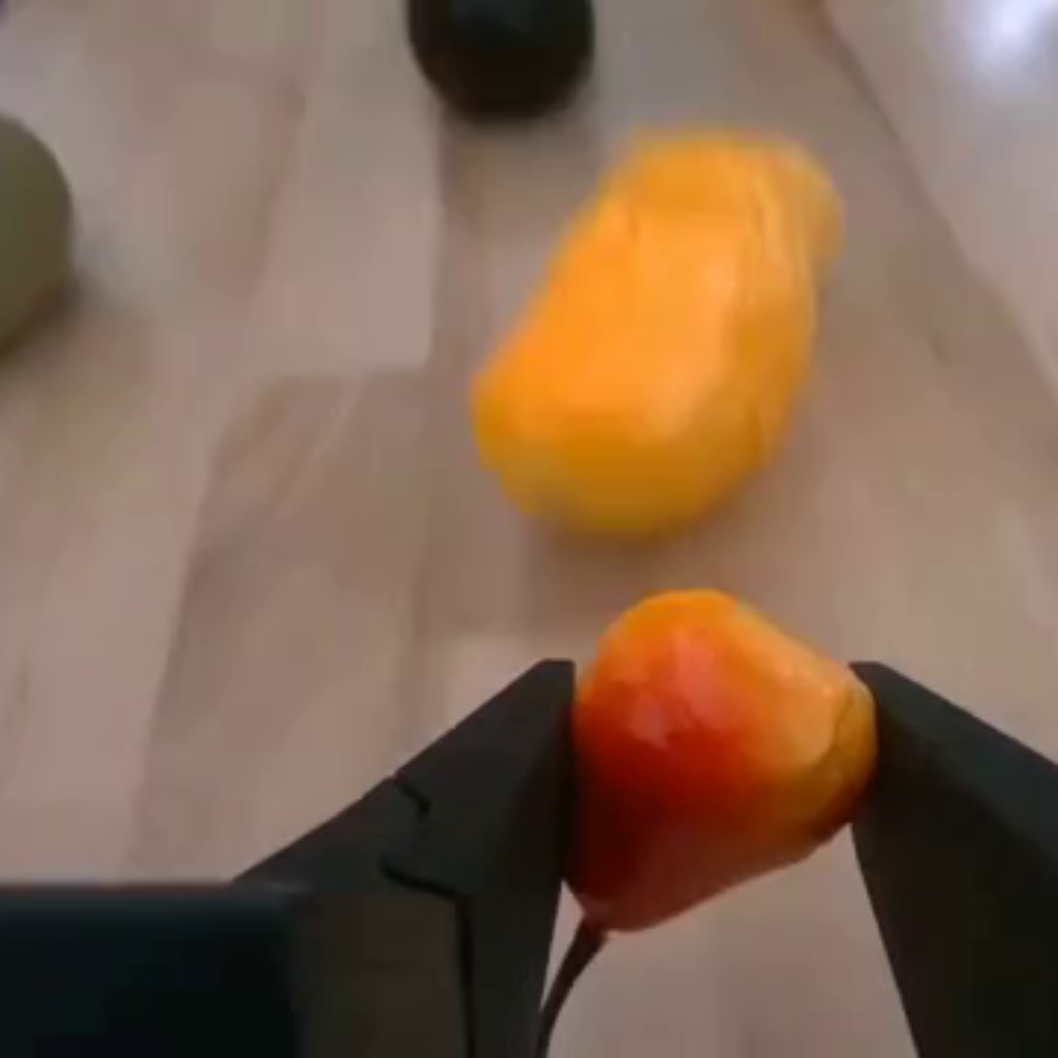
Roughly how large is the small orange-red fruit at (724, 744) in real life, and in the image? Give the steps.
Real size ≈ 2.8 cm
Edge pixels: (722, 891), (728, 594)
Apparent size = √((728 − 722)² + (891 − 594)²) = 297 px
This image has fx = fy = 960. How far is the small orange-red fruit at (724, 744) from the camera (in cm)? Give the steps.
Distance = focal length × real size / apparent size = 960 × 2.8 / 297 = 9.1 cm
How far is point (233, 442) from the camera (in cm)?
21.2
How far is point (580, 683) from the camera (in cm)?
9.4
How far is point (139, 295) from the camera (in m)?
0.248
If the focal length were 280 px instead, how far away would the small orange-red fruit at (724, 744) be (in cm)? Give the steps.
Distance = focal length × real size / apparent size = 280 × 2.8 / 297 = 2.6 cm
